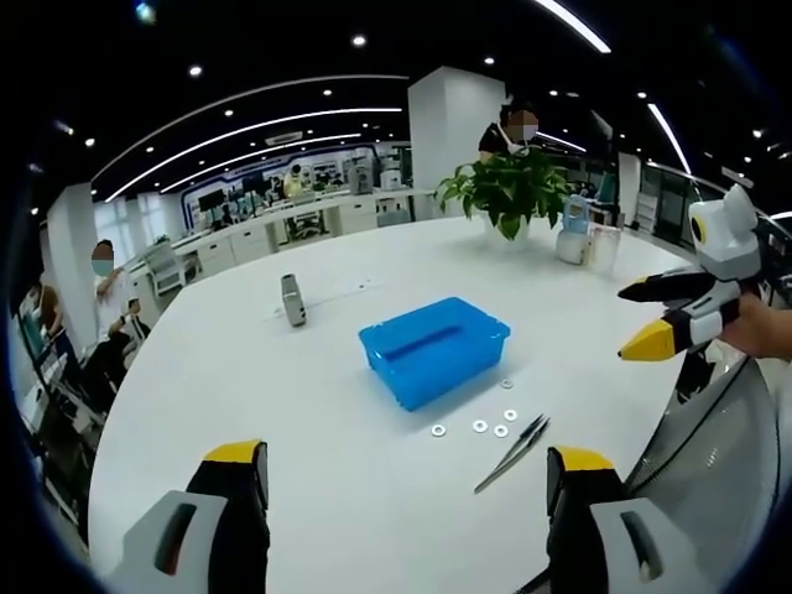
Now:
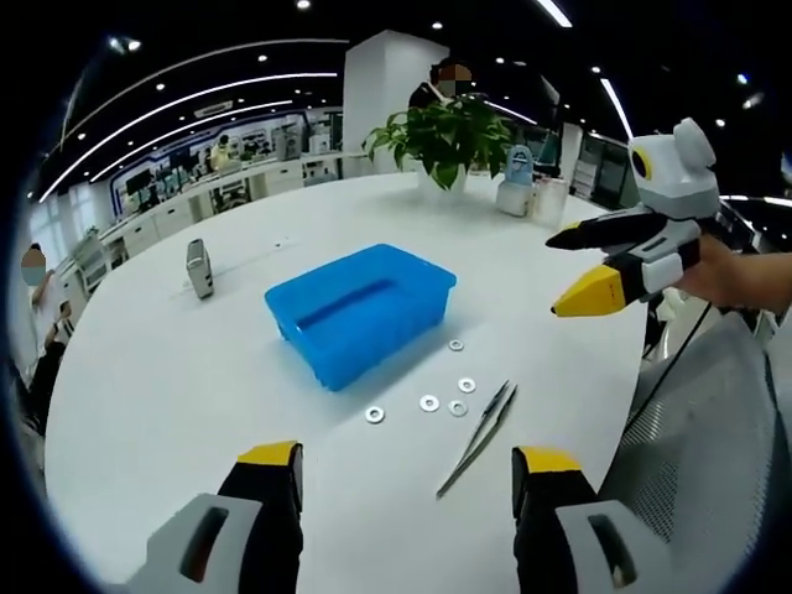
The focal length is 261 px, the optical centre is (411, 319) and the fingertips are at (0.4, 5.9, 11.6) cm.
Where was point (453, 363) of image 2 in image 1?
[503, 397]
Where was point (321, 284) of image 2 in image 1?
[404, 327]
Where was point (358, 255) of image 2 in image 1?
[434, 306]
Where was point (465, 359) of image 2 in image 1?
[513, 395]
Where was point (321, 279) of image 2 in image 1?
[404, 323]
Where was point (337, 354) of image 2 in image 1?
[414, 383]
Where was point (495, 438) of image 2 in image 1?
[525, 457]
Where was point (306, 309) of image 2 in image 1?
[391, 346]
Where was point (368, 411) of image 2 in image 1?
[433, 427]
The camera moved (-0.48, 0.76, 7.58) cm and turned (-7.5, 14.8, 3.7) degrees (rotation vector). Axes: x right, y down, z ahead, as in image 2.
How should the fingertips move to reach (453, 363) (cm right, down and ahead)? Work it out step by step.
In image 1: (503, 397)
Lens distortion: too large to triangulate
Estimated depth ~ 24.9 cm
Right of the camera = (x - centre x) * depth / focal length = (453 - 411) * 24.9 / 261 = 4.0 cm
Down from the camera = (y - centre y) * depth / focal length = (363 - 319) * 24.9 / 261 = 4.2 cm
From the fingertips = (right, down, depth) - fingertips = (4.0, 4.2, 24.9) - (0.4, 5.9, 11.6) = (3.6, -1.7, 13.3) cm
Between the fingers? no
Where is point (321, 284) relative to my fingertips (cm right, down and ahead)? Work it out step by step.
In image 1: (404, 327)
Lens distortion: too large to triangulate
Estimated depth ~ 27.8 cm
Right of the camera ~ -10.1 cm
Down from the camera ~ -4.0 cm
From the fingertips = (right, down, depth) - fingertips = (-10.1, -4.0, 27.8) - (0.4, 5.9, 11.6) = (-10.5, -9.9, 16.2) cm
Between the fingers? no
